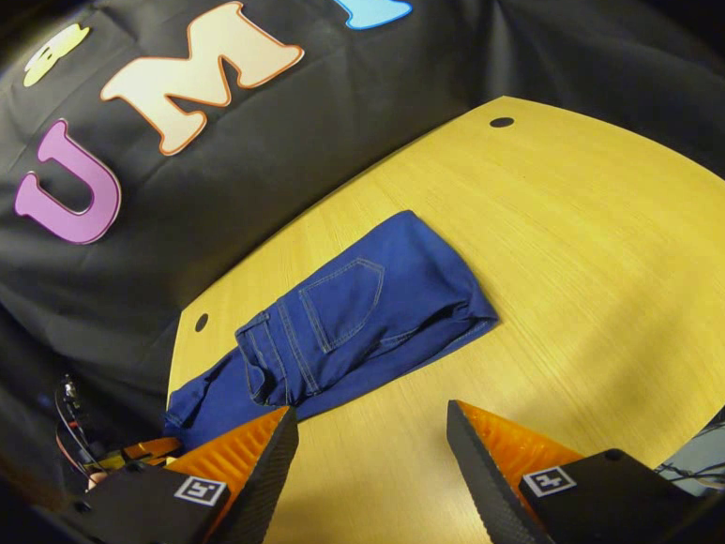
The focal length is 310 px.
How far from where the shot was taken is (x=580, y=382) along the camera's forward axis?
0.204 metres

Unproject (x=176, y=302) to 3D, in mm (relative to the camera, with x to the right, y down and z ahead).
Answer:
(-535, 93, 743)

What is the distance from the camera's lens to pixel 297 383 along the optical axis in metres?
0.368

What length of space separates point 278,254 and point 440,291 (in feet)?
1.436

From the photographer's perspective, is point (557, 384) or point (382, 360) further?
point (382, 360)

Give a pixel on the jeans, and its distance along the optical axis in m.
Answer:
(349, 321), 0.377 m

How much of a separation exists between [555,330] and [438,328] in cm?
12.5

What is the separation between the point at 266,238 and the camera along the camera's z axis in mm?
724

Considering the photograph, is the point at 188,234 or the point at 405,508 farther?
the point at 188,234

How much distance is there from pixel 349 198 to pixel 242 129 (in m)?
0.289

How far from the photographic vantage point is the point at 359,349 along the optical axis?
1.128 feet

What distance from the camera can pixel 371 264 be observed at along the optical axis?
409mm

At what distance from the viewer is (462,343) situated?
29.5cm

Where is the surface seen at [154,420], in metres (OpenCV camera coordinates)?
(-0.726, 0.567, 0.727)

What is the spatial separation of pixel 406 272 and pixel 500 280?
11.2 cm

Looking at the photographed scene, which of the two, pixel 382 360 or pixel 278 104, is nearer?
pixel 382 360

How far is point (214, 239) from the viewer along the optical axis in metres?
0.669

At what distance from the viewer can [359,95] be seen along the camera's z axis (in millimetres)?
542
